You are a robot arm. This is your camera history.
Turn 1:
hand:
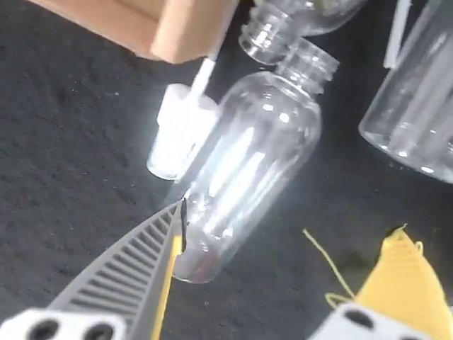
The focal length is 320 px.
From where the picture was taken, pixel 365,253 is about 16.4 centimeters away.
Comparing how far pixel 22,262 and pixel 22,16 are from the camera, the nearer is pixel 22,16.
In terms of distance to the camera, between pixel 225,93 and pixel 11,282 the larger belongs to pixel 11,282.
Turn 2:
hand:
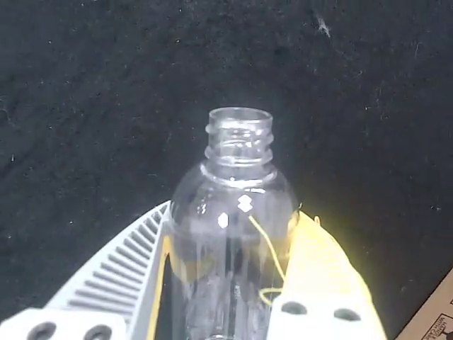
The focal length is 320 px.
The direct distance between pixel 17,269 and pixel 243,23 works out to 19.5 centimeters.
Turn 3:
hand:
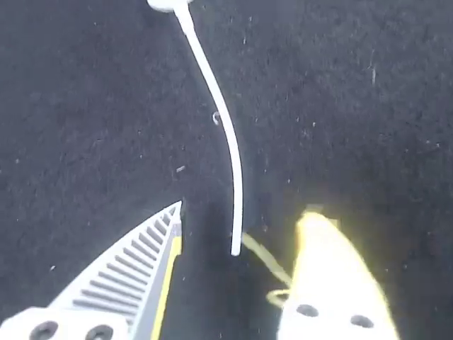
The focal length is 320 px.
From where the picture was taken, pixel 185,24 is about 14.4 centimeters away.
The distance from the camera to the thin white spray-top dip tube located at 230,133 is 14.3 centimeters.
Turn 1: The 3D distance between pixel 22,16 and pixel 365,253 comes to 22.5 centimeters.
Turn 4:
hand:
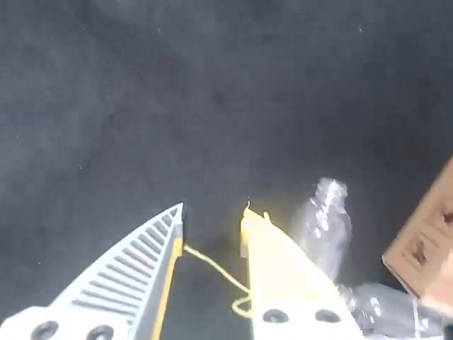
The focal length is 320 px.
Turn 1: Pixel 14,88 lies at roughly 19.8 centimeters from the camera.
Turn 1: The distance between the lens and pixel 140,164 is 18.8 centimeters.
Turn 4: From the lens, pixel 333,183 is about 24.1 centimeters away.
